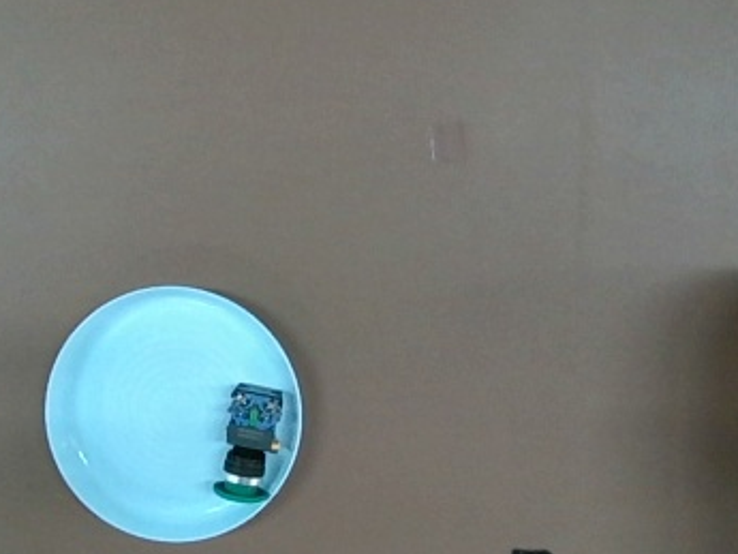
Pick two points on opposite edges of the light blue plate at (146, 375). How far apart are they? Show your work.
Real span: about 18.3 cm
Edges: (173, 287), (173, 542)
Span in pixels = 542 - 287 = 255 px
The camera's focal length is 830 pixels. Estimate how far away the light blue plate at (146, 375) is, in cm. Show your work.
Depth = focal length * real span / span in pixels = 830 * 18.3 / 255 = 59.6 cm
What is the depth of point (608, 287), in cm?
58.4
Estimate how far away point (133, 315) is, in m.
0.599
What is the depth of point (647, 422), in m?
0.587
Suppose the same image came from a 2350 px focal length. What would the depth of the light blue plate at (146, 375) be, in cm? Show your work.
Depth = focal length * real span / span in pixels = 2350 * 18.3 / 255 = 168.6 cm
